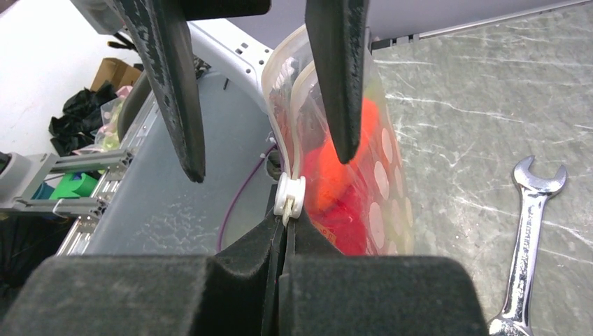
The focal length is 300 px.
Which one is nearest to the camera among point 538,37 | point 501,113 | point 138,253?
point 501,113

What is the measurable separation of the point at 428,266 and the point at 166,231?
543mm

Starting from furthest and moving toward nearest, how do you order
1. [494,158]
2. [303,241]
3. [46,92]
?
1. [46,92]
2. [494,158]
3. [303,241]

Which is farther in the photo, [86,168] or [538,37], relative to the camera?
[86,168]

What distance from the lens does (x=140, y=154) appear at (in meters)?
0.673

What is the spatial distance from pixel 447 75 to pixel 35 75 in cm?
288.6

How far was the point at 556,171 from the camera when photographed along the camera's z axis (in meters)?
0.329

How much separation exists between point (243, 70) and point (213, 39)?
0.053m

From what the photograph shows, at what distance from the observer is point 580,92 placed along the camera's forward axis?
0.369m

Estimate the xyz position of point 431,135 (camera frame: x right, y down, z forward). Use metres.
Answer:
(0.178, -0.043, 0.416)

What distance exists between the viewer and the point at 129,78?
245.3 cm

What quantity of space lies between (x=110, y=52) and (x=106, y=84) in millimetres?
431

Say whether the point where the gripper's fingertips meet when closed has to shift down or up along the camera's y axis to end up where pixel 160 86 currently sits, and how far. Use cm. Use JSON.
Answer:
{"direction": "up", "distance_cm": 4.1}

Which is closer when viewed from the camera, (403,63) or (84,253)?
(403,63)

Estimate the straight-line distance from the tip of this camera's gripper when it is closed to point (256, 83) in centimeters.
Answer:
24.0

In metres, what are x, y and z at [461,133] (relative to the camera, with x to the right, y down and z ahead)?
(0.211, -0.044, 0.400)

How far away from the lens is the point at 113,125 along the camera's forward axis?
116.4 centimetres

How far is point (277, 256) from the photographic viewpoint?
8.0 centimetres

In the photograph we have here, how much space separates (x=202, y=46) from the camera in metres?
0.371

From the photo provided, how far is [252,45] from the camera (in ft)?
1.209

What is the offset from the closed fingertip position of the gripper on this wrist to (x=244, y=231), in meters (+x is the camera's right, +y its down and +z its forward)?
(-0.079, 0.076, 0.295)

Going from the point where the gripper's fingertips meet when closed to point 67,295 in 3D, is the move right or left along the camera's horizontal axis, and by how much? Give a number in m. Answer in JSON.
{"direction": "left", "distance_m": 0.018}

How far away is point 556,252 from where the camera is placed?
29.2cm

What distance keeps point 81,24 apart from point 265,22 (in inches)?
101.02

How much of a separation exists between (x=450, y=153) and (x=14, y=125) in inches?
114.74

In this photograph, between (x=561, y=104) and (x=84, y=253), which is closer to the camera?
(x=561, y=104)

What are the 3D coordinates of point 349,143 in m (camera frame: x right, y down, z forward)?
(0.016, -0.008, 0.100)
